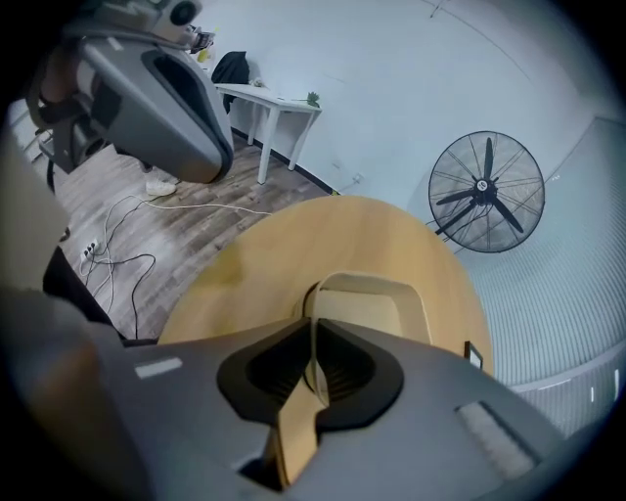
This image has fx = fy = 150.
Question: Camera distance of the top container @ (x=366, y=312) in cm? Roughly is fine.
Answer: 16 cm.

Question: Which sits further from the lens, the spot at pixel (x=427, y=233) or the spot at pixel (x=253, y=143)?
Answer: The spot at pixel (x=253, y=143).

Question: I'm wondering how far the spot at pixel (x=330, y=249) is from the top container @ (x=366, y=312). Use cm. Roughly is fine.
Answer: 12 cm.

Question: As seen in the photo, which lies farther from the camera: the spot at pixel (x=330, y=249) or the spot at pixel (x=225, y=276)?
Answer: The spot at pixel (x=330, y=249).

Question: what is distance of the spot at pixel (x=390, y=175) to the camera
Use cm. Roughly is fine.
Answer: 120 cm.

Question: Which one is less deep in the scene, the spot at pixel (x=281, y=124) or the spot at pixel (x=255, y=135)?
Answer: The spot at pixel (x=281, y=124).

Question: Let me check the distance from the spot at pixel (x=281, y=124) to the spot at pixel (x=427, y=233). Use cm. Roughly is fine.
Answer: 177 cm.

